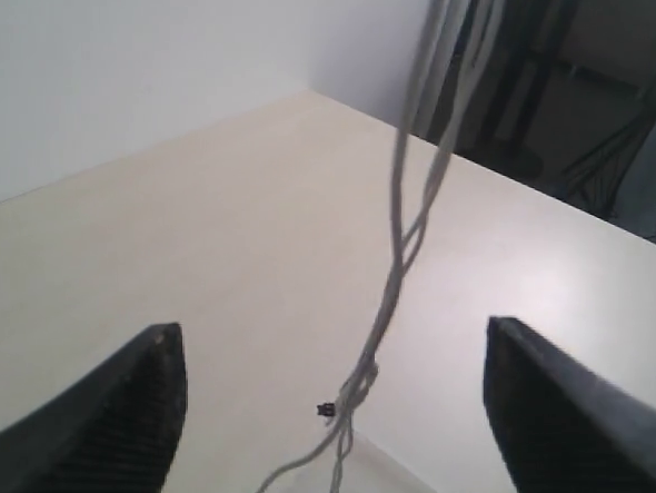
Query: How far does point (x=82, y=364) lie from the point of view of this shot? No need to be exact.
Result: Somewhere near 41 cm.
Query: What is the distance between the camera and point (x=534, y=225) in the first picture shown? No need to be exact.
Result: Close to 68 cm.
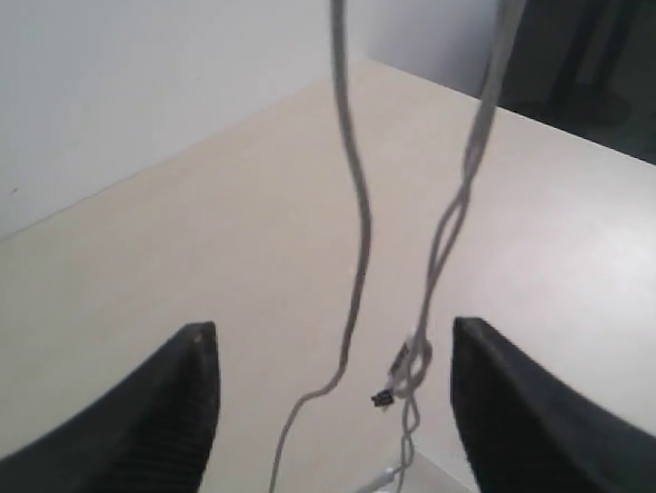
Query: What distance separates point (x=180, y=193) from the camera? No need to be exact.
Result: Estimated at 57 cm.
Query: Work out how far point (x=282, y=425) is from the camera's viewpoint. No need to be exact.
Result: Around 38 cm.
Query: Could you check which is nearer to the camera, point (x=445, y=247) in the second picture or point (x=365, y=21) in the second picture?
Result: Going with point (x=445, y=247) in the second picture.
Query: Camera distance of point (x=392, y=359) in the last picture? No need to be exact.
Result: Maybe 43 cm.
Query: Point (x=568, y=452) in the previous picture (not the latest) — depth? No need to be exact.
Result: Its depth is about 9 cm.
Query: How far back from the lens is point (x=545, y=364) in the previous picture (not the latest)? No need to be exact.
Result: 9 cm from the camera.
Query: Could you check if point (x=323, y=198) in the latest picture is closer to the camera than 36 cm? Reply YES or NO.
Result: NO
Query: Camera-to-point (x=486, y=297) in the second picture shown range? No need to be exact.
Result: Maybe 48 cm.
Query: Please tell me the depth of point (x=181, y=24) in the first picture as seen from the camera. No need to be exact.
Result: About 61 cm.
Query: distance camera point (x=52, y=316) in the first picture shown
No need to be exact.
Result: Close to 44 cm.
